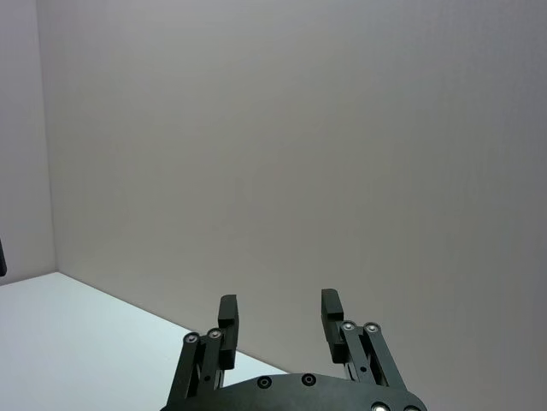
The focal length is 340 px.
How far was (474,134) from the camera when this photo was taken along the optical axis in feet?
1.00

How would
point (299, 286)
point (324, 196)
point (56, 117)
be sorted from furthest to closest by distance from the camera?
point (56, 117) > point (299, 286) > point (324, 196)

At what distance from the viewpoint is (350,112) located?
14.40 inches

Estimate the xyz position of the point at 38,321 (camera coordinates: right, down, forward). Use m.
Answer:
(-0.370, 0.183, 0.529)

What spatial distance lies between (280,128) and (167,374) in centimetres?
35.5

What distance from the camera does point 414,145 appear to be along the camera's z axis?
1.096 ft

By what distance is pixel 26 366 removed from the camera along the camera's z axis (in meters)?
0.44

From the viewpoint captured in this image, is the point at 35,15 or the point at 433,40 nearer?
the point at 433,40

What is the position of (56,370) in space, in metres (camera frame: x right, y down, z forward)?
(-0.281, 0.215, 0.437)

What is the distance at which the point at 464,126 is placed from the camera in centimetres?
30.7

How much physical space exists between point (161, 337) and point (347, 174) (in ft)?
1.25

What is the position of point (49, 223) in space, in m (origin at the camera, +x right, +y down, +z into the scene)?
(-0.439, 0.036, 0.662)

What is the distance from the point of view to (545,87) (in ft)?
0.89

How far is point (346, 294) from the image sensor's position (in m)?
0.40

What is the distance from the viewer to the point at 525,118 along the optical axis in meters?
0.28

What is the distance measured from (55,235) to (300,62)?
2.136 feet

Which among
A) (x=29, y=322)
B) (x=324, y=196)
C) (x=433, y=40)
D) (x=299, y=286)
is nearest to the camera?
(x=433, y=40)

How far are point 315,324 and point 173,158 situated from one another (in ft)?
1.01

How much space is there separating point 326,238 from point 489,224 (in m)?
0.17

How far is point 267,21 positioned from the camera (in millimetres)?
398

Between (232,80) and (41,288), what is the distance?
1.747 ft

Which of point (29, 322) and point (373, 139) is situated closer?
point (373, 139)

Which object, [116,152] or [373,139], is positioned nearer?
[373,139]
